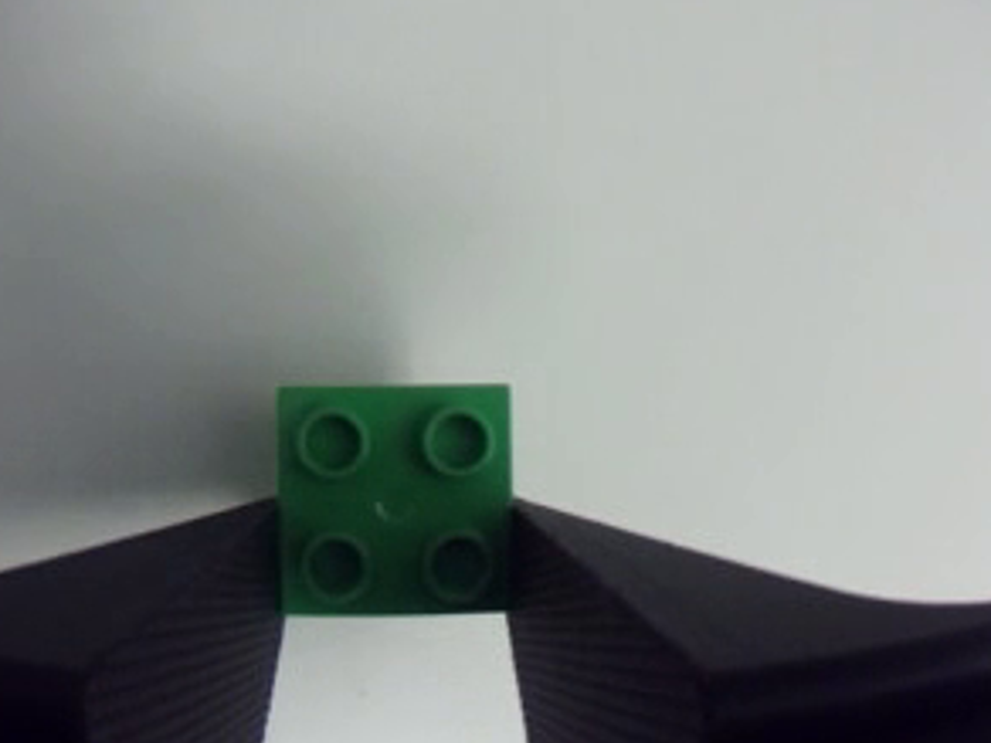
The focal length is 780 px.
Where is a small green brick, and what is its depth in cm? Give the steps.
Pixel: (395, 452)
Edge pixels: (279, 500), (510, 500)
Apparent size = 510 - 279 = 231 px
True size ≈ 3.1 cm
Distance from the camera = focal length * true size / apparent size = 780 * 3.1 / 231 = 10.5 cm
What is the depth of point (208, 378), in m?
0.132
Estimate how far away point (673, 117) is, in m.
0.177
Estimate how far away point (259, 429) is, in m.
0.133
